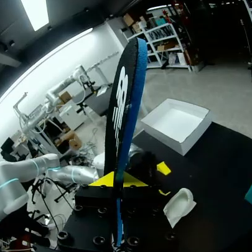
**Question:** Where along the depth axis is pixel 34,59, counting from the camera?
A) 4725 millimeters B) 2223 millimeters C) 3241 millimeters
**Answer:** C)

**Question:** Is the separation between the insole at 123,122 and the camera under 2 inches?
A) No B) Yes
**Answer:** A)

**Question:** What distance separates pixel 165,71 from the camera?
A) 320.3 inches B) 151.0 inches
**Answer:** B)

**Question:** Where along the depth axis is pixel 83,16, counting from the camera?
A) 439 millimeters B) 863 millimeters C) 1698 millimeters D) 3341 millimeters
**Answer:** D)

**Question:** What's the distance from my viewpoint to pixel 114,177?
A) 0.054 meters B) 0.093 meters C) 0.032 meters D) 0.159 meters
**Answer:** B)

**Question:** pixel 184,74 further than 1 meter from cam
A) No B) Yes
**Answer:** B)

